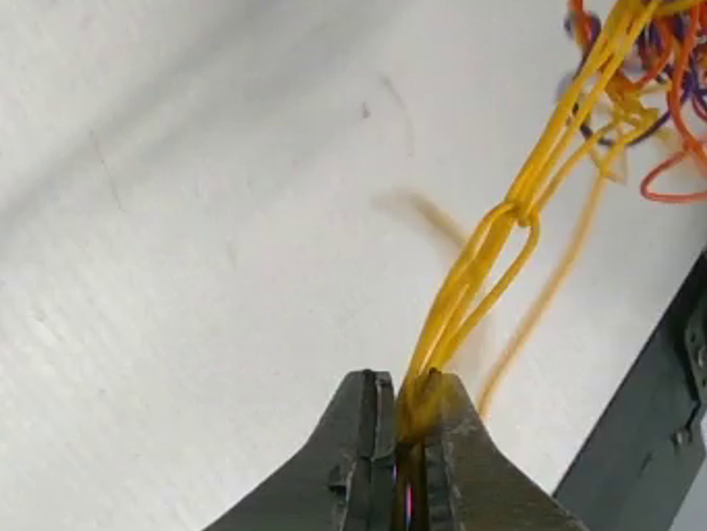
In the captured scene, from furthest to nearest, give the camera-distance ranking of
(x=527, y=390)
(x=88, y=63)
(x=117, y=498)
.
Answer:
(x=527, y=390) > (x=117, y=498) > (x=88, y=63)

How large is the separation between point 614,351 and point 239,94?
0.264m

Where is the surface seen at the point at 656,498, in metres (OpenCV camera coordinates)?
(0.177, 0.136, 0.511)

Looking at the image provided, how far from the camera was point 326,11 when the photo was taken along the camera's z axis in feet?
0.983

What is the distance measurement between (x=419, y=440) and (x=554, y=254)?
12.36 inches

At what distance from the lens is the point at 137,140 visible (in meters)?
0.258

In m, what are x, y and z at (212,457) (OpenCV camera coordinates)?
(-0.044, 0.061, 0.289)

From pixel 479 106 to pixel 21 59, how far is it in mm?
184

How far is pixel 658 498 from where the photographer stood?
1.685ft

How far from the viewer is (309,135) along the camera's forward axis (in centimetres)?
30.1

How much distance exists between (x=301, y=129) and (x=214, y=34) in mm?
43

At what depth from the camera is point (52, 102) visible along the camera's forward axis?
0.240 m

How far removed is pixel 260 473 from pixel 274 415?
0.065ft

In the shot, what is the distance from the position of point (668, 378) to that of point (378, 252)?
25.5 centimetres

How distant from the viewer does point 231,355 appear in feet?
0.946

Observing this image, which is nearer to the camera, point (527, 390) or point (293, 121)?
point (293, 121)

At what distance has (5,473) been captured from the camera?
9.52 inches

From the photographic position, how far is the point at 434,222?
34.8 centimetres

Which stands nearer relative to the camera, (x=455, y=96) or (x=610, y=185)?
(x=455, y=96)

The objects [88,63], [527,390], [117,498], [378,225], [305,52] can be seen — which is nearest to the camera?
[88,63]

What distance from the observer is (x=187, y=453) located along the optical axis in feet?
0.924

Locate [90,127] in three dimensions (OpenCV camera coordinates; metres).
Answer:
(-0.070, -0.037, 0.247)

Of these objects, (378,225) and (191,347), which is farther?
(378,225)
